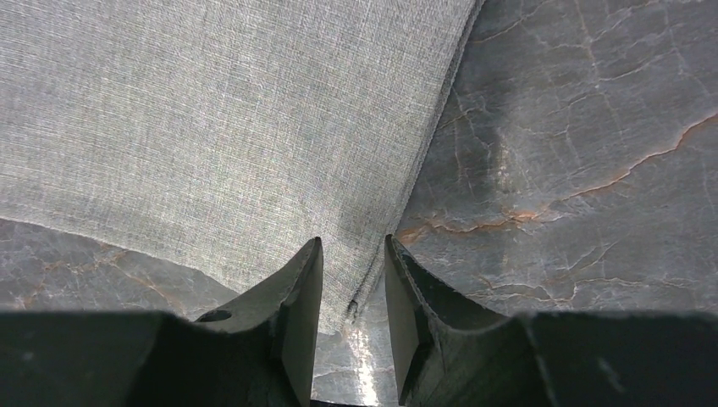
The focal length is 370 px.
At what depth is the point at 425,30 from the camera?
13.3 centimetres

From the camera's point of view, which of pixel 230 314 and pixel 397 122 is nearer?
pixel 230 314

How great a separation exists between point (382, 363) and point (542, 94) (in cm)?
15.2

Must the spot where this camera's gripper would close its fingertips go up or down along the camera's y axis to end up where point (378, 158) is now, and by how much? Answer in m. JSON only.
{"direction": "up", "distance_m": 0.036}

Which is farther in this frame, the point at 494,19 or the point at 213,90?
the point at 213,90

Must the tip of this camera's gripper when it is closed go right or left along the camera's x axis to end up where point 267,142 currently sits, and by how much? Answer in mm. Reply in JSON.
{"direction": "left", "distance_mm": 39}

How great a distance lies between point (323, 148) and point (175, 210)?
88 millimetres

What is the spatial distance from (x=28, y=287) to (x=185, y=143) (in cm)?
20.1

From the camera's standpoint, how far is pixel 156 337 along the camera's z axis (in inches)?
1.34

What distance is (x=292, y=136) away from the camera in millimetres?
160

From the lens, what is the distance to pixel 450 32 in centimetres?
13.2

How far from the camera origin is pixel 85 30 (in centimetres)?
16.2

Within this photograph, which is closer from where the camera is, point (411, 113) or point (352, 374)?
point (411, 113)

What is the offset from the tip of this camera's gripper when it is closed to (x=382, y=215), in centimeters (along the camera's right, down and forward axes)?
(1.3, -1.2, 1.5)

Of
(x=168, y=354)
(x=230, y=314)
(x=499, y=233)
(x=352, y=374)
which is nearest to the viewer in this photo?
(x=168, y=354)

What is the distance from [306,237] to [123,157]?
0.10m

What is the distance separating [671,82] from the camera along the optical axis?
0.402 feet

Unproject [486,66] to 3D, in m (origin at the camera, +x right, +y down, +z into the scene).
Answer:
(0.048, -0.051, 0.135)

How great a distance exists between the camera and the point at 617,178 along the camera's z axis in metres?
0.14

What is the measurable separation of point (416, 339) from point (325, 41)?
0.380ft

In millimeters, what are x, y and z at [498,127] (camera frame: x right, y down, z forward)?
(55, -30, 142)

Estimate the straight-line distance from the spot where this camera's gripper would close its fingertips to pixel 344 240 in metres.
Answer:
0.02

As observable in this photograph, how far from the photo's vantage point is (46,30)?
0.541 ft

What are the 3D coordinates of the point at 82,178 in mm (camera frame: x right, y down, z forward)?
(-144, -14, 190)

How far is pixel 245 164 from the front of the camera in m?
0.17

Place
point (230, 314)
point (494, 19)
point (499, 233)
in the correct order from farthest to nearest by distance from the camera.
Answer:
point (499, 233) > point (494, 19) > point (230, 314)

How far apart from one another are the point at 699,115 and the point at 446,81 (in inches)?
3.36
